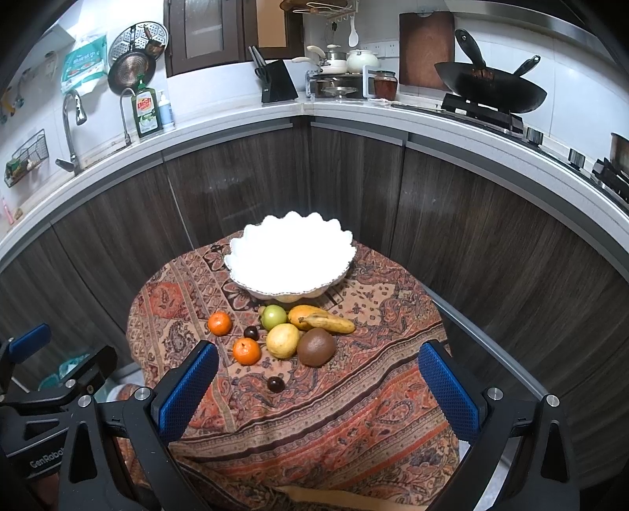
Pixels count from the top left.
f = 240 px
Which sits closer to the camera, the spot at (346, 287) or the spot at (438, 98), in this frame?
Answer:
spot at (346, 287)
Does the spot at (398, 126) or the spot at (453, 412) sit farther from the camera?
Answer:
spot at (398, 126)
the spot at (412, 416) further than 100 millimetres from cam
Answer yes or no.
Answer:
yes
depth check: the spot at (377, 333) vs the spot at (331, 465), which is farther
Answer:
spot at (377, 333)
